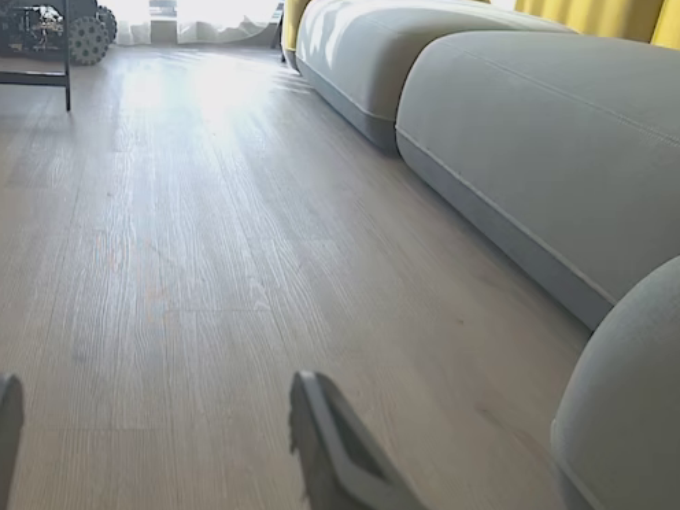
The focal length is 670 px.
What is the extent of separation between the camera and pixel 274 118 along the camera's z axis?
233.7cm

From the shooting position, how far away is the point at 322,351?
102.7 centimetres

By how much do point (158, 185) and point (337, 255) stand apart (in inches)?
21.26

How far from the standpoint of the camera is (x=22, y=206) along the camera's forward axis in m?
1.428

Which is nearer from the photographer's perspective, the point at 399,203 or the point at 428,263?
the point at 428,263

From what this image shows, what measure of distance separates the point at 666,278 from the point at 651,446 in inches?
5.47

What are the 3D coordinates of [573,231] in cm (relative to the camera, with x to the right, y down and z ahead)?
(34.4, -3.3, 114.1)

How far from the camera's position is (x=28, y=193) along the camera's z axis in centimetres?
149.6

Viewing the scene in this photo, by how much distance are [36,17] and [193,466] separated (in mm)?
3077

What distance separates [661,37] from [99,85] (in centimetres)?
190.6

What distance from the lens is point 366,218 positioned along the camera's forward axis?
1.557 meters

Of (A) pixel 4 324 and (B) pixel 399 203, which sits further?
(B) pixel 399 203

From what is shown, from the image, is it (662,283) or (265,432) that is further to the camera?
(265,432)

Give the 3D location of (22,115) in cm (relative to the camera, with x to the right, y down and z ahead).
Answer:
(-105.1, -47.8, 213.0)

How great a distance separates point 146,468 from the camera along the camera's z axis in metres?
0.737

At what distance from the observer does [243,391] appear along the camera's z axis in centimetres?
90.5

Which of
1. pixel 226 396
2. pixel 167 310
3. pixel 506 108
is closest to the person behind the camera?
pixel 226 396

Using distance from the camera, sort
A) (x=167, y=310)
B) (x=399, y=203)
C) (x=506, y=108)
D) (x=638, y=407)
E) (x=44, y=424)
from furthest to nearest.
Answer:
(x=399, y=203) > (x=506, y=108) > (x=167, y=310) > (x=44, y=424) > (x=638, y=407)

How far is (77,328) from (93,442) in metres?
0.280

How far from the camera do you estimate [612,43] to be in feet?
5.452

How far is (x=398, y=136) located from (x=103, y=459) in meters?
1.310

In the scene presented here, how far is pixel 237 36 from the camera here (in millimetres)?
3952

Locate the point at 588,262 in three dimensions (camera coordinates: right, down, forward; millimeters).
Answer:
(359, 15, 1116)
